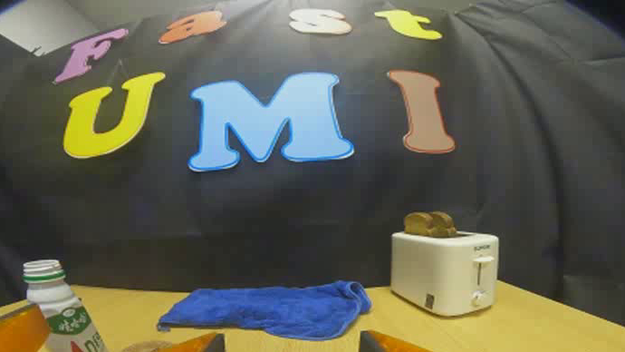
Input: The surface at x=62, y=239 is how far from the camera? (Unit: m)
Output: About 0.563 m
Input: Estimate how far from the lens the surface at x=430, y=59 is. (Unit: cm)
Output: About 76.7 cm
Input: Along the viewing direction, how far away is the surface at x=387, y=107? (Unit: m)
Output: About 0.693 m
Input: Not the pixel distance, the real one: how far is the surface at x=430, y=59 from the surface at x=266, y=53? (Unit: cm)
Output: About 47.7 cm
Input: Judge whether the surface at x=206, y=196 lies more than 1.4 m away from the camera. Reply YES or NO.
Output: NO
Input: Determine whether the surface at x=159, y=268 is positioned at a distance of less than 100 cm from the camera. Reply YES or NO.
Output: YES
